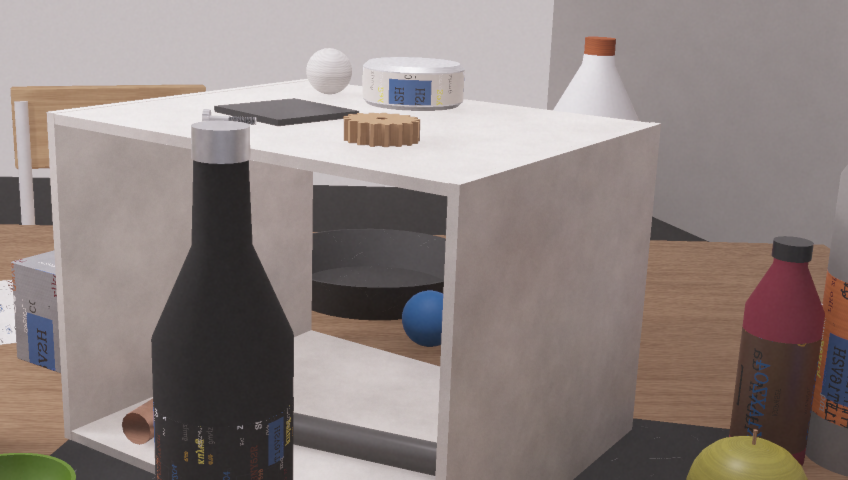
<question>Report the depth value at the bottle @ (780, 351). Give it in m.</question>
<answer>0.838</answer>
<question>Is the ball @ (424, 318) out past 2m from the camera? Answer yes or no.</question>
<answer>No.</answer>
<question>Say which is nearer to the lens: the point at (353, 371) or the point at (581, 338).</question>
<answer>point at (581, 338)</answer>
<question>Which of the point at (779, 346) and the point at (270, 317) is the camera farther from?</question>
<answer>point at (779, 346)</answer>
